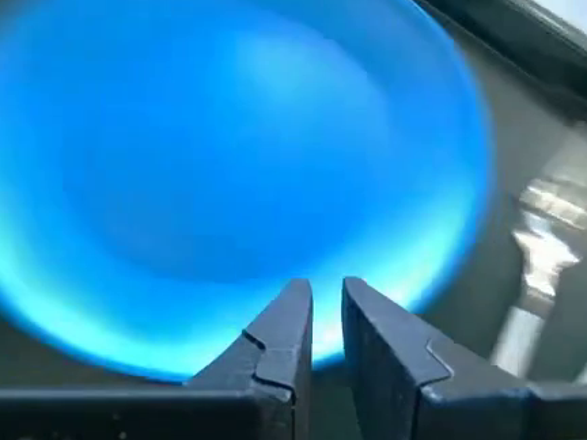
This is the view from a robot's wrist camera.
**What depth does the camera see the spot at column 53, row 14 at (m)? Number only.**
0.209

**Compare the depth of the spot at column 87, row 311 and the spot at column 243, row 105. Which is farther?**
spot at column 243, row 105

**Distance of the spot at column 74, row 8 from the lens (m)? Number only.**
0.213

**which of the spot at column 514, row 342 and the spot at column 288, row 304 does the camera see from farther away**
spot at column 514, row 342

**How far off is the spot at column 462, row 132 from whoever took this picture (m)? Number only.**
0.206

